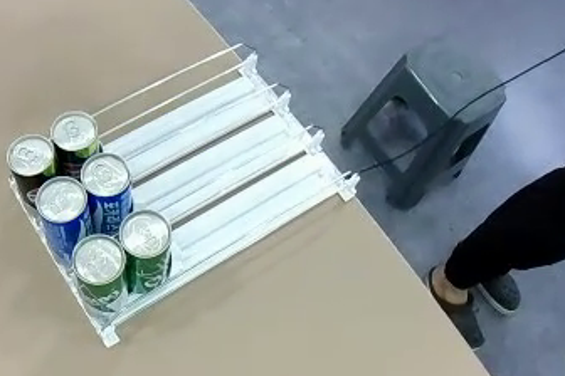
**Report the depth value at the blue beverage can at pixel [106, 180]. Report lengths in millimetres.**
610 mm

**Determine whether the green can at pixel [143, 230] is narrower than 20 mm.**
nope

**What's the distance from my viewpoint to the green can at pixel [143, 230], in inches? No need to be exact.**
23 in

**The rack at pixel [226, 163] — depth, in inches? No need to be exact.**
31 in

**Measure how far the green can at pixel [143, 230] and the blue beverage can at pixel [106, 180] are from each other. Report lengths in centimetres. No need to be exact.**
7 cm

